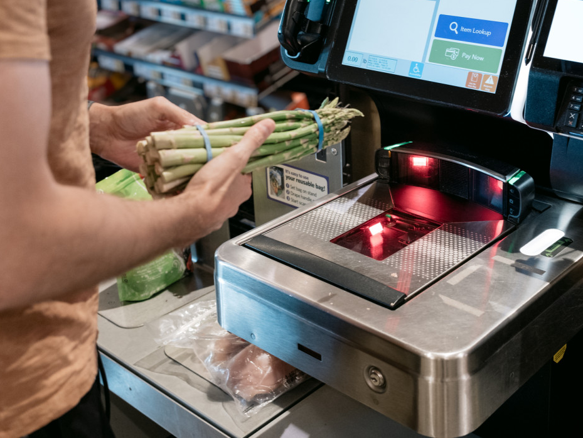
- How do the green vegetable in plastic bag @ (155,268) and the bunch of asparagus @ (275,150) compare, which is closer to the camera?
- The closer one is the bunch of asparagus.
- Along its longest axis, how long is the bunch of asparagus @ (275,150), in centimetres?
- Around 23.4 centimetres, longest side.
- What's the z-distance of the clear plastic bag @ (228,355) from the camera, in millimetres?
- I'd estimate 1265 millimetres.
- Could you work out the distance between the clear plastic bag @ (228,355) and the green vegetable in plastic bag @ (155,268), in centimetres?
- approx 26.1 centimetres
